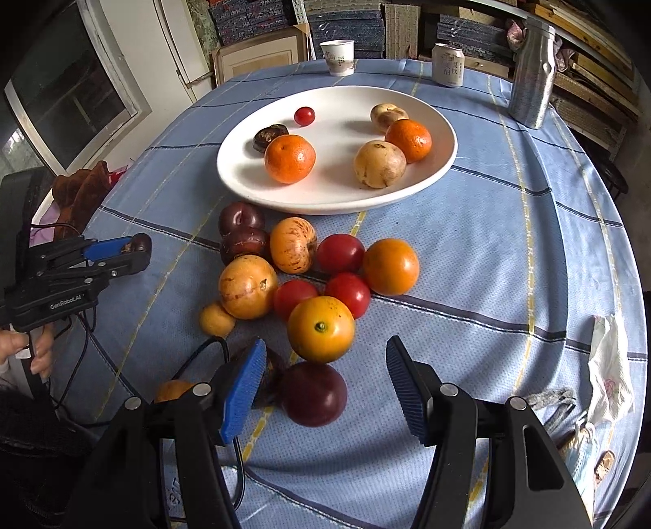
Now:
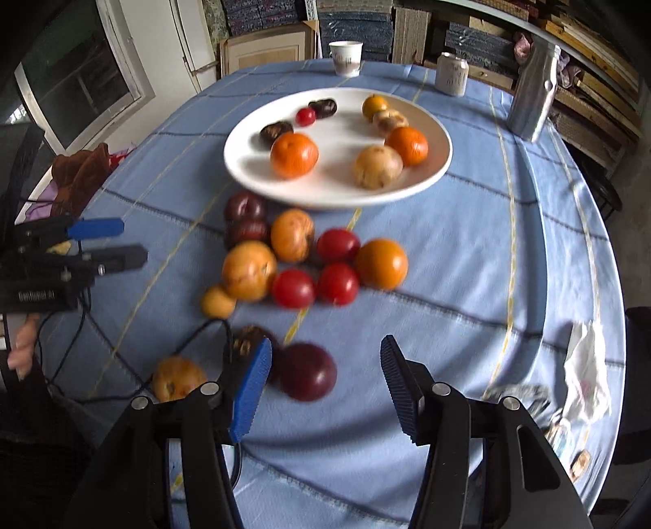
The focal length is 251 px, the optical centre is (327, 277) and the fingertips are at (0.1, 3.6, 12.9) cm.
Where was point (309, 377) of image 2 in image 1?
[318, 399]
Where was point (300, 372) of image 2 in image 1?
[307, 394]
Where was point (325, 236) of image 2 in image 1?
[328, 243]
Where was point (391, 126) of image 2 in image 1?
[391, 121]
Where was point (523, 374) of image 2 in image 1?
[547, 380]
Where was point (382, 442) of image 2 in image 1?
[400, 464]
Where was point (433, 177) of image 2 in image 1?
[439, 170]
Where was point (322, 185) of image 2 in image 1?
[321, 188]
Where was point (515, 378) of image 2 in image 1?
[539, 384]
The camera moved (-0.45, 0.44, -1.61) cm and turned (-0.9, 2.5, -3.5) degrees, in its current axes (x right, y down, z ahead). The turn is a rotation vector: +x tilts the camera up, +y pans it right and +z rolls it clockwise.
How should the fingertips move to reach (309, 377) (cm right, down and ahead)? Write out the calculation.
Match in image 1: (318, 399)
Lens distortion: too large to triangulate
Depth by eye ≈ 13.4 cm
Right of the camera ≈ -1.0 cm
Down from the camera ≈ 5.6 cm
From the fingertips = (right, down, depth) - fingertips = (-1.0, 5.6, 13.4) - (0.1, 3.6, 12.9) = (-1.1, 2.0, 0.5) cm
Would the fingertips close on that exact spot? no
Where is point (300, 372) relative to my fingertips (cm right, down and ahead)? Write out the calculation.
Match in image 1: (307, 394)
Lens distortion: too large to triangulate
Depth by eye ≈ 13.6 cm
Right of the camera ≈ -1.6 cm
Down from the camera ≈ 5.4 cm
From the fingertips = (right, down, depth) - fingertips = (-1.6, 5.4, 13.6) - (0.1, 3.6, 12.9) = (-1.7, 1.8, 0.7) cm
Would the fingertips close on that exact spot? no
